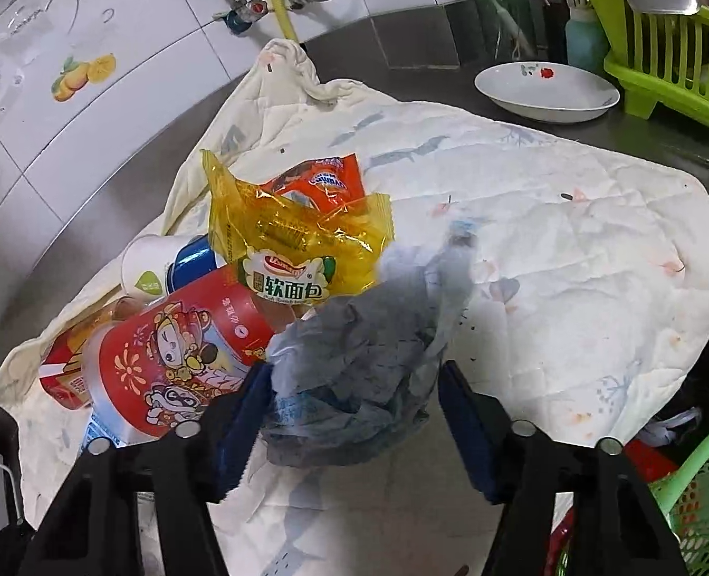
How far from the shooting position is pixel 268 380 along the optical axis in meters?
0.107

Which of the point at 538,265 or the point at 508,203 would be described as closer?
the point at 538,265

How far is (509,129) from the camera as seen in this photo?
26.6 cm

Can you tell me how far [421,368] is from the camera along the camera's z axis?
11.3 centimetres

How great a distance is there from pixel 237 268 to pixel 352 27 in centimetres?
57.1

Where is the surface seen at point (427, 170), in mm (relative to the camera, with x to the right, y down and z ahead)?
(64, -102, 265)

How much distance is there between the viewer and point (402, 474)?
0.136m

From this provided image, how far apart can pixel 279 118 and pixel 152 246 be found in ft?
0.953

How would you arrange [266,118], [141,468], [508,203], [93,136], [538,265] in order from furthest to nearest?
[266,118]
[93,136]
[508,203]
[538,265]
[141,468]

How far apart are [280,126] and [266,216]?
1.182 ft

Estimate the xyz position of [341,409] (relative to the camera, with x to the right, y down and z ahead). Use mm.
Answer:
(-5, 43, 109)

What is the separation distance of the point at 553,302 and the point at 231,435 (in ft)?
0.551

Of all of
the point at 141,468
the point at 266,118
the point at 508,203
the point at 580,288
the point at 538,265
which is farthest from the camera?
the point at 266,118

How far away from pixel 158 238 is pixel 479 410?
28.2 cm

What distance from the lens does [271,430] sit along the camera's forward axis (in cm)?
11.1

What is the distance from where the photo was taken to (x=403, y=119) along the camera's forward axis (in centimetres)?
34.1

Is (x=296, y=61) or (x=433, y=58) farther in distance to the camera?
(x=433, y=58)

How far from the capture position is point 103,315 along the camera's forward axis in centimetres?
20.1

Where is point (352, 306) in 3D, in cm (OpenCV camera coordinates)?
(-0.1, 0.7, 11.3)

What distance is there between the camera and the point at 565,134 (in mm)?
253

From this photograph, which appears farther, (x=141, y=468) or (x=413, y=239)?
(x=413, y=239)

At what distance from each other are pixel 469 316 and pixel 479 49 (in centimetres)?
53.1

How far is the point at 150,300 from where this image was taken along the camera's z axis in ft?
0.828
